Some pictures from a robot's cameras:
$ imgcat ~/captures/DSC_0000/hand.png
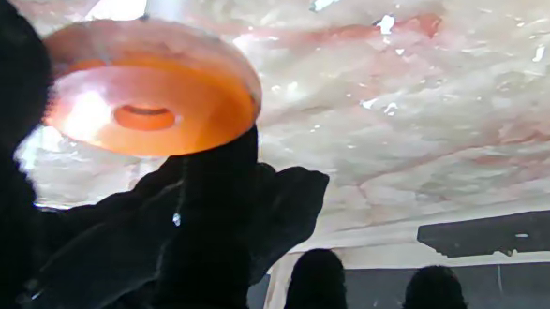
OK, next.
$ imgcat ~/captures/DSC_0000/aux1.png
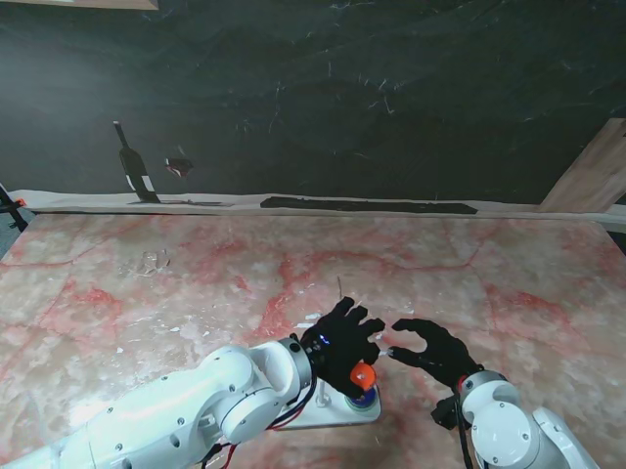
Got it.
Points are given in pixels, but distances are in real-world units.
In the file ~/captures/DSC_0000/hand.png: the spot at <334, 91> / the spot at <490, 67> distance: 8.6cm
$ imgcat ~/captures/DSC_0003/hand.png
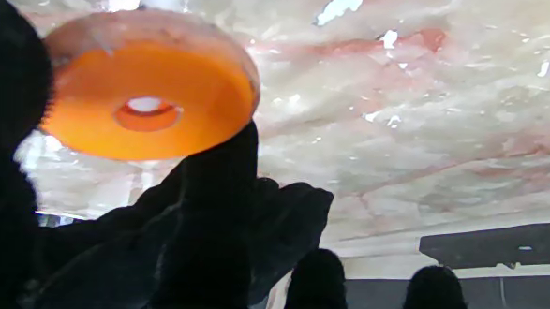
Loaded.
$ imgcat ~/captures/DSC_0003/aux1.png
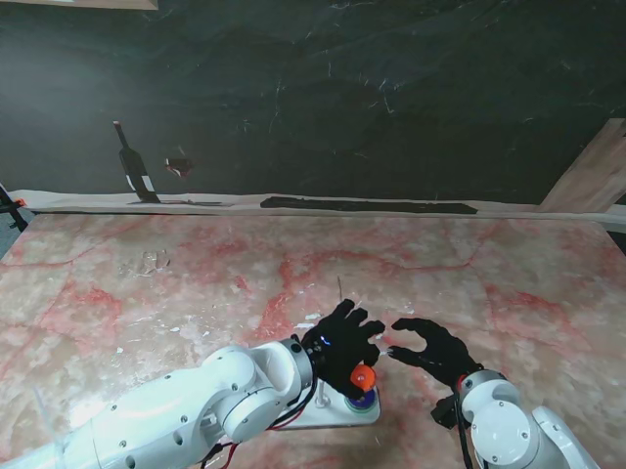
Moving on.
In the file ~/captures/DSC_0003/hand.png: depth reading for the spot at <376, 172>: 42.0cm
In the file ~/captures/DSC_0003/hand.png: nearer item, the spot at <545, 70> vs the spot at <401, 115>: the spot at <545, 70>
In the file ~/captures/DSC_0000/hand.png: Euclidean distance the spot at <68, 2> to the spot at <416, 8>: 16.8cm
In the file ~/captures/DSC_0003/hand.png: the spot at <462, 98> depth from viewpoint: 29.7cm
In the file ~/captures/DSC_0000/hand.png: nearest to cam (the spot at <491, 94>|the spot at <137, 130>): the spot at <137, 130>
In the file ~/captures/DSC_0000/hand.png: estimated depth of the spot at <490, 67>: 28.0cm
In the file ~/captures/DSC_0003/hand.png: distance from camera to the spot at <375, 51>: 25.4cm
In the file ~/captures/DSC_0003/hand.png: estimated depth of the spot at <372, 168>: 41.1cm
